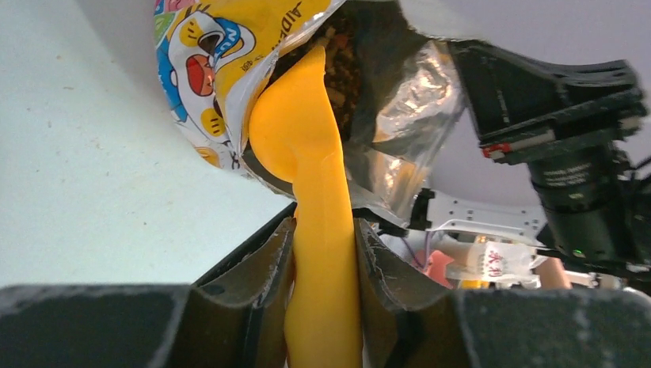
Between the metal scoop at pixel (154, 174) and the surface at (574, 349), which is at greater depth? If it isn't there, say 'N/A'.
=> N/A
Check whether the camera can see a scoop.
=> yes
